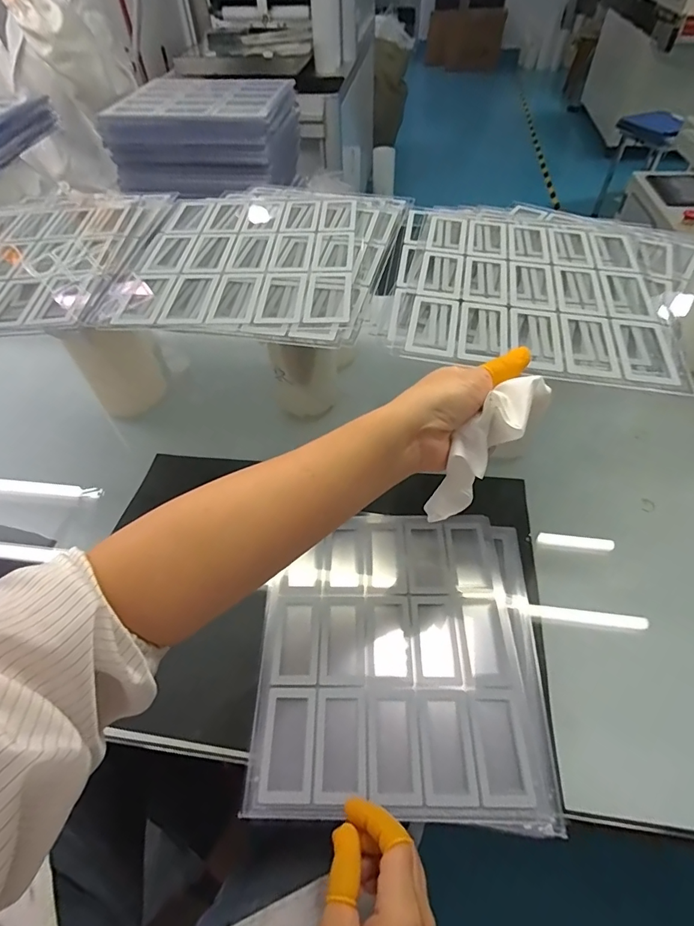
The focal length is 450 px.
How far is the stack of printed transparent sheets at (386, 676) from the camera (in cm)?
42.0
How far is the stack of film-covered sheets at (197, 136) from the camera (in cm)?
76.5
